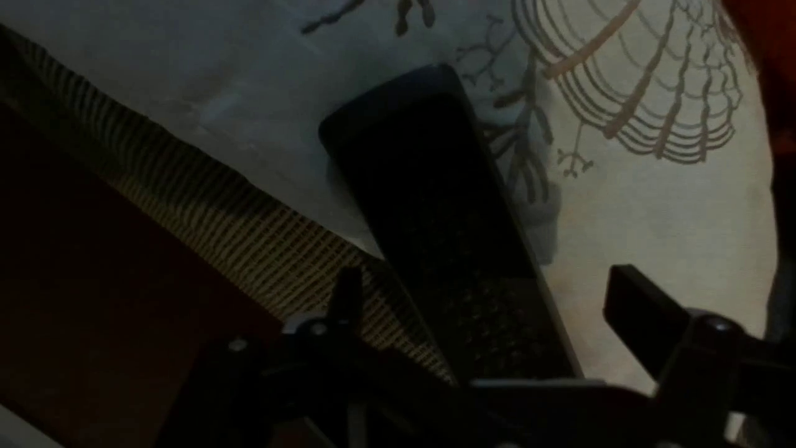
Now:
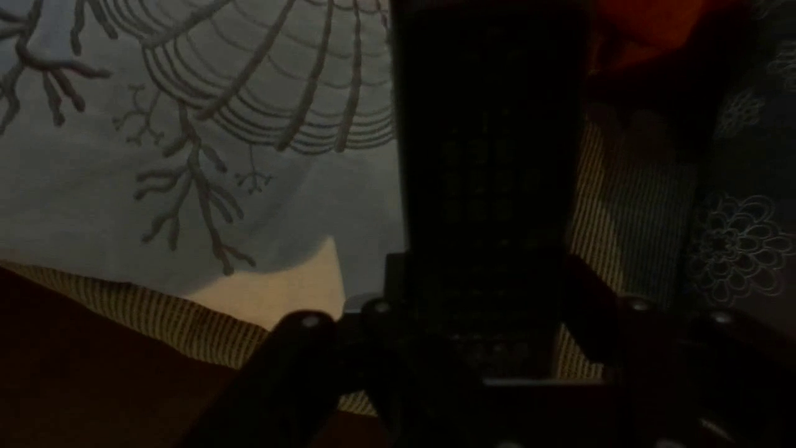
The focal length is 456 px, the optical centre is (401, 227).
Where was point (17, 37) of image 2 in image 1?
out of view
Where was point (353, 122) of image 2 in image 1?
[672, 130]
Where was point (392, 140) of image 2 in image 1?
[699, 162]
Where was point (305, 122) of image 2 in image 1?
[634, 114]
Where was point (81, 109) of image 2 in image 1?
[428, 24]
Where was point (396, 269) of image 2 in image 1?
on the gripper
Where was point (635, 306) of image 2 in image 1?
on the gripper
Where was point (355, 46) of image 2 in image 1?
[685, 50]
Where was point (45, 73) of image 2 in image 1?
out of view
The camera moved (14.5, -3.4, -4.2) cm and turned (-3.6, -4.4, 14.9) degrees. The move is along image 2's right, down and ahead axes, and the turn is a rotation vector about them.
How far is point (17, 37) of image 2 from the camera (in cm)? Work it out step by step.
Same point in image 1: out of view, so can't triangulate
Estimated depth ≈ 19.7 cm
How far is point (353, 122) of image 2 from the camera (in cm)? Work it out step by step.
Same point in image 1: (672, 130)
Lens distortion: small
With the camera's turn undone = (672, 130) rotated by (3.6, 4.4, -14.9) degrees = (687, 18)
Shift in x = 687 - 353 = 334 px
Pixels from centre = 687 - 401 = 286 px
Depth = (focal length * move right - pixels from centre * move ahead) / shift = (456 * 14.5 - 286 * (-4.2)) / 334 = (6612 - (-1201.2)) / 334 = 7813.2 / 334 = 23.4 cm
